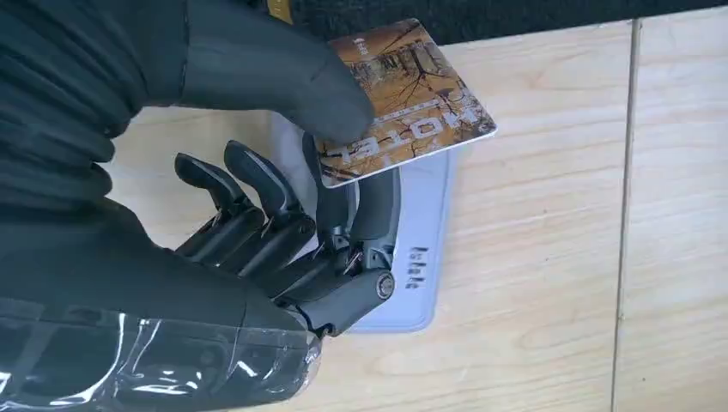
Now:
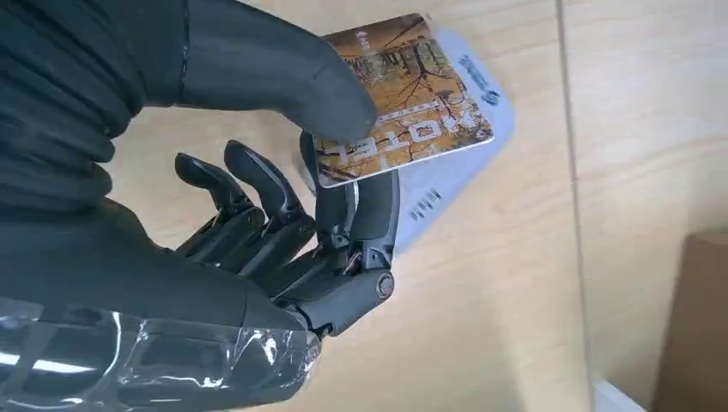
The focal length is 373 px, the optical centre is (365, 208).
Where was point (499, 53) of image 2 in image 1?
[559, 178]
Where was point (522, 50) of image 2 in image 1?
[589, 176]
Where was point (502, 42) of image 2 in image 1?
[565, 166]
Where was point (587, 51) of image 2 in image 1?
[673, 180]
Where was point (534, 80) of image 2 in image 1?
[599, 210]
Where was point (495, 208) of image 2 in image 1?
[528, 346]
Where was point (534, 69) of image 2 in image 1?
[600, 199]
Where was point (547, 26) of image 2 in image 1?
[625, 150]
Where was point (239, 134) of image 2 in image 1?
hidden
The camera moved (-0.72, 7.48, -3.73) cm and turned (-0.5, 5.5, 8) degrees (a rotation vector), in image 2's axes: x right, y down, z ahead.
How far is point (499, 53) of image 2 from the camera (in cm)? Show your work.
Match in image 1: (559, 178)
Lens distortion: small
With the camera's turn undone = (559, 178) rotated by (0.5, -5.5, -8) degrees = (510, 153)
Shift in y = 153 - 53 = 100 px
Pixels from centre = 153 - 208 = -55 px
Depth = (focal length * move down - pixels from centre * move ahead) / shift = (373 * 7.48 - (-55) * (-3.73)) / 100 = (2790.04 - 205.15) / 100 = 2584.89 / 100 = 25.8 cm
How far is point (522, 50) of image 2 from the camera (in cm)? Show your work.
Match in image 1: (589, 176)
Lens distortion: small
With the camera's turn undone = (589, 176) rotated by (0.5, -5.5, -8) degrees = (537, 147)
Shift in y = 147 - 50 = 97 px
Pixels from centre = 147 - 208 = -61 px
Depth = (focal length * move down - pixels from centre * move ahead) / shift = (373 * 7.48 - (-61) * (-3.73)) / 97 = (2790.04 - 227.53) / 97 = 2562.51 / 97 = 26.4 cm
